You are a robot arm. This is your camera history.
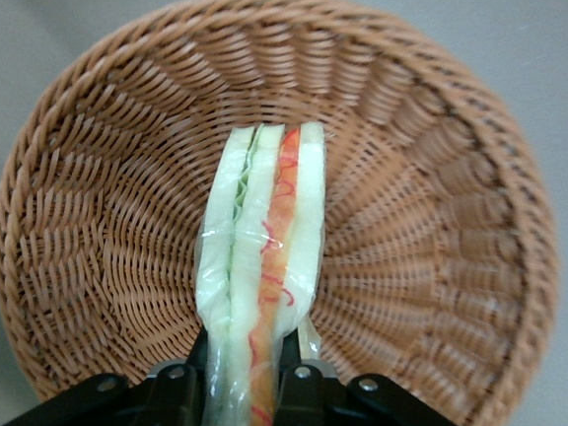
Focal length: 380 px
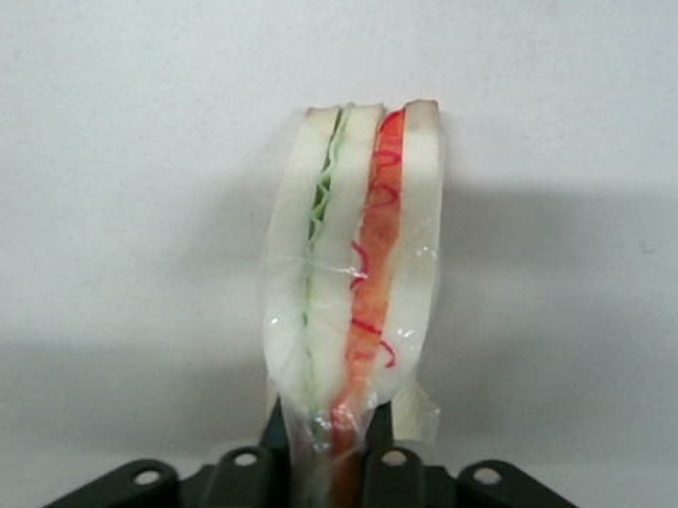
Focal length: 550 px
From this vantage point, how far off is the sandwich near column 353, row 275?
Roughly 14.1 cm
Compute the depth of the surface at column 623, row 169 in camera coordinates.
Roughly 19.8 cm
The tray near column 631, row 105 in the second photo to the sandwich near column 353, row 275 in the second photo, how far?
Roughly 12.9 cm
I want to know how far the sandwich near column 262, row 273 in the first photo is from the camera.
Roughly 14.4 cm
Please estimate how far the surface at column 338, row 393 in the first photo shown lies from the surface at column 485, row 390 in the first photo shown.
Roughly 13.4 cm
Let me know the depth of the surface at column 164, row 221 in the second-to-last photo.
Roughly 24.0 cm
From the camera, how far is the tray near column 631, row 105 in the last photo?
Roughly 19.2 cm
